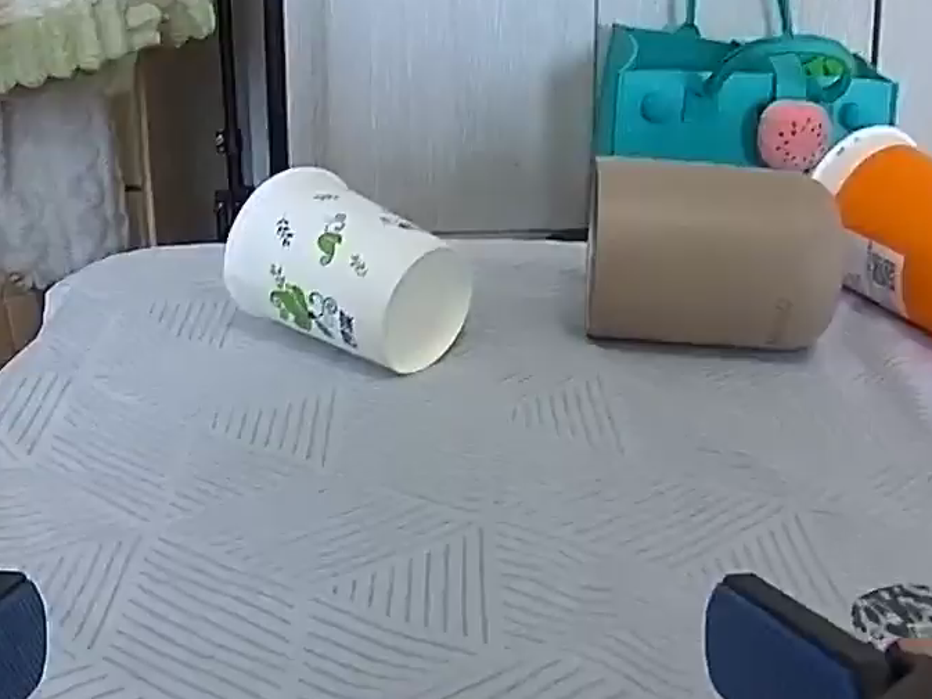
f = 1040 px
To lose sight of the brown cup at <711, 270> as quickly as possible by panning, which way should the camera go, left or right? left
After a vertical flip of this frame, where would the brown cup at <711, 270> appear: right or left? right
